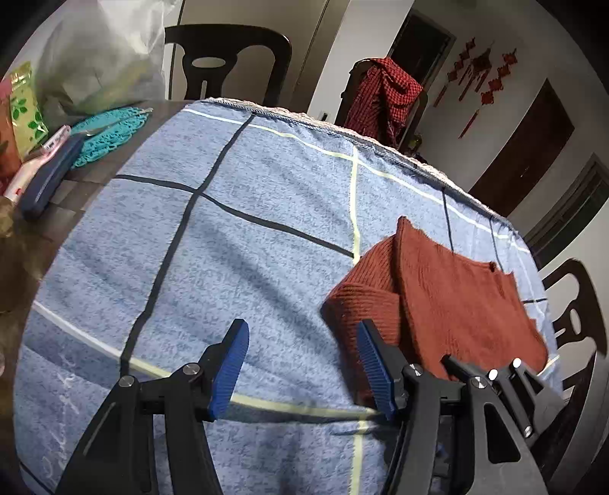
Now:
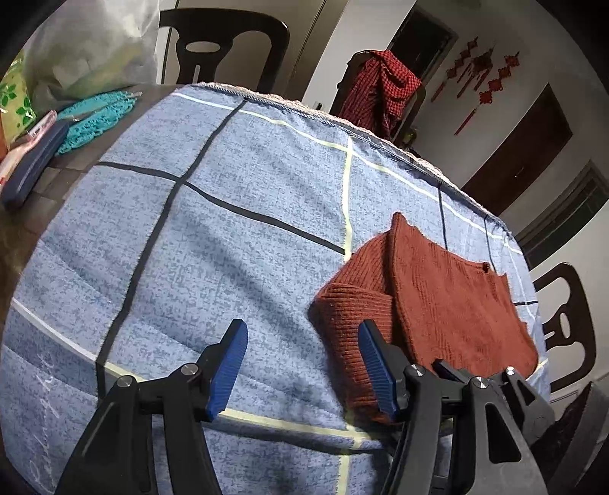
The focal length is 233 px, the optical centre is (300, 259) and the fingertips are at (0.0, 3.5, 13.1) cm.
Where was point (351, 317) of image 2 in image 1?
[360, 313]
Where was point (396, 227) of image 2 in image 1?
[402, 231]
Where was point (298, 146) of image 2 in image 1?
[306, 157]
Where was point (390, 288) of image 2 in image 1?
[397, 287]
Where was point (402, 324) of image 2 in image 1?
[409, 321]
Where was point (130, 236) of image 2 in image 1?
[152, 244]
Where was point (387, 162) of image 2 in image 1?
[392, 169]
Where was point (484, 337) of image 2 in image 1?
[491, 334]
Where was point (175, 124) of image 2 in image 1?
[188, 139]
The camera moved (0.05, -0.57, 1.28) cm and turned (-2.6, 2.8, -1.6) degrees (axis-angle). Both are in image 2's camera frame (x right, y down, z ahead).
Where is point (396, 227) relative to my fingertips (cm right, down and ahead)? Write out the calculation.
Match in image 1: (402, 231)
Lens distortion: small
With the camera's turn undone = (402, 231) rotated by (2.6, -2.8, 1.6) degrees = (390, 224)
Parallax in x = 390 - 396 = -6 px, too small to triangulate
Depth ~ 21.2 cm
Right of the camera ~ 9.4 cm
Down from the camera ~ -3.0 cm
Offset = (right, down, depth) - fingertips = (9.4, -3.0, 21.2) - (0.0, 3.5, 13.1) = (9.4, -6.5, 8.1) cm
Between the fingers? no
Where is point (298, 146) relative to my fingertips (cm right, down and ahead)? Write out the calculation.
Match in image 1: (306, 157)
Lens distortion: small
With the camera's turn undone = (306, 157) rotated by (2.6, -2.8, 1.6) degrees = (298, 144)
Parallax in y = 144 - 146 = -2 px, too small to triangulate
Depth ~ 24.7 cm
Right of the camera ~ -0.3 cm
Down from the camera ~ -13.1 cm
Offset = (right, down, depth) - fingertips = (-0.3, -13.1, 24.7) - (0.0, 3.5, 13.1) = (-0.3, -16.6, 11.6) cm
Between the fingers? no
